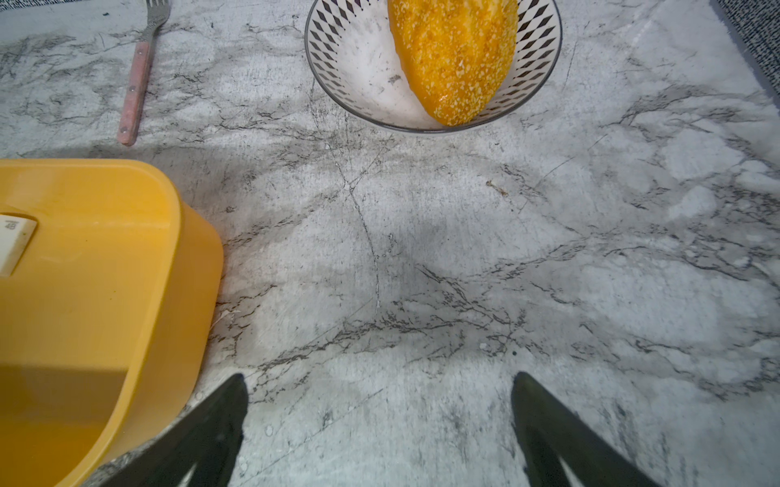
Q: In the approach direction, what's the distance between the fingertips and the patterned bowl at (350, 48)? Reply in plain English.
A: 9.8 inches from the fingertips.
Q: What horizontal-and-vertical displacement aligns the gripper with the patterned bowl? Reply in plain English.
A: 1.2 inches left and 4.8 inches up should do it.
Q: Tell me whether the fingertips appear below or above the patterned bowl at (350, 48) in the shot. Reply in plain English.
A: The fingertips appear below the patterned bowl at (350, 48) in the shot.
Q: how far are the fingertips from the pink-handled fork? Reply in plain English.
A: It's 13.5 inches.
